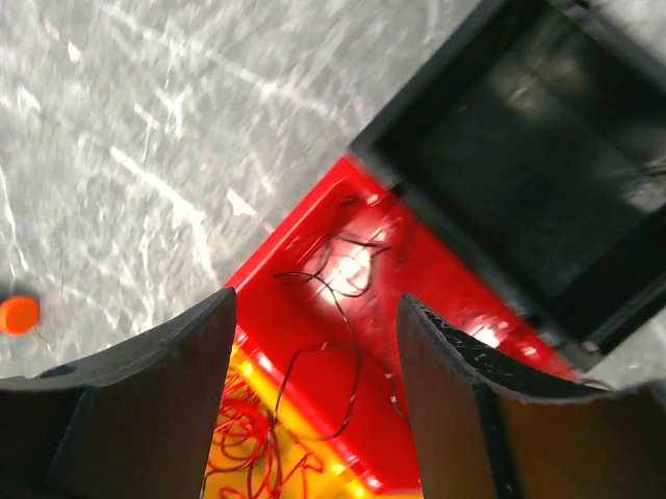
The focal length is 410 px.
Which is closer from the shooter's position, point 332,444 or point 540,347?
point 540,347

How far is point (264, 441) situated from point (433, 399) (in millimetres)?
249

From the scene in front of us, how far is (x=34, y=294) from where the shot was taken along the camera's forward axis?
367mm

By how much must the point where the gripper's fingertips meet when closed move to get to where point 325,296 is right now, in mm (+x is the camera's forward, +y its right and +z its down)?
(145, 1, 14)

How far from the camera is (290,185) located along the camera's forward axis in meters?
0.298

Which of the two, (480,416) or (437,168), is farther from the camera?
(437,168)

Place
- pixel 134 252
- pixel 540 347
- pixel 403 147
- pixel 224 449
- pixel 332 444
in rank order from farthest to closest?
pixel 134 252 → pixel 224 449 → pixel 403 147 → pixel 332 444 → pixel 540 347

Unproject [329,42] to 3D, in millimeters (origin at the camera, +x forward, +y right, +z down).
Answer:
(282, -2, -147)

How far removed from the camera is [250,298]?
0.797ft

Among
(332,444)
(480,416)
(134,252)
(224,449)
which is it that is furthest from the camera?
(134,252)

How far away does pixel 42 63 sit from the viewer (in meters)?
0.344

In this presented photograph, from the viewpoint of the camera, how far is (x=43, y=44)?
13.47 inches

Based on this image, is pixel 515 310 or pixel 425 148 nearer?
pixel 515 310

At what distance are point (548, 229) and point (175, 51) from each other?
0.299 metres

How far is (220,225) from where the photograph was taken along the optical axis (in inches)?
12.40

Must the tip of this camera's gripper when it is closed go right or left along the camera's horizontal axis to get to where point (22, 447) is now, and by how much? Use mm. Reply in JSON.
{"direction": "left", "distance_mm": 34}

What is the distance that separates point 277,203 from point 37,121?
0.234 metres

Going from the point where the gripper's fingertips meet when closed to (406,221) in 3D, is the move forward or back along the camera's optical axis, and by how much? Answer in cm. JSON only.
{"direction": "forward", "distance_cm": 5.4}

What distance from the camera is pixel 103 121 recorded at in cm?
33.4

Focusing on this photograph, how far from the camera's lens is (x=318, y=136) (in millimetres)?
290

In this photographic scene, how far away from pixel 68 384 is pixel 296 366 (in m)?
0.183

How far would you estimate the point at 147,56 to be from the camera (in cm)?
31.9

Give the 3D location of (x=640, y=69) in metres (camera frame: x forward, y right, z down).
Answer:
(0.173, 0.133, -0.079)

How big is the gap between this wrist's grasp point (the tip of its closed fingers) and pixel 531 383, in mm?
89

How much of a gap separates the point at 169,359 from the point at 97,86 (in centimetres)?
33.2

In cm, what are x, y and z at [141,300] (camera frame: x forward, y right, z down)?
(33.9, -16.0, 4.1)
